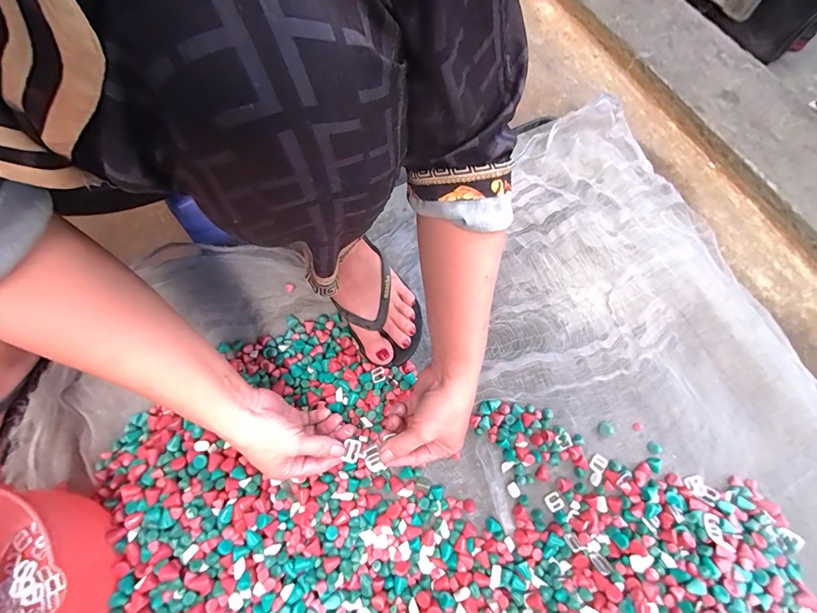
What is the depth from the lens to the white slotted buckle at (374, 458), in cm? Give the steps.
Opposite edges: (368, 447), (378, 472)
Physical size parallel to the image plane: about 2.7 cm
Size in the image = sqrt((378 - 368)^2 + (472 - 447)^2) = 27 px
Focal length: about 380 px
Depth = focal length * physical size / size in the image = 380 * 2.7 / 27 = 38.0 cm
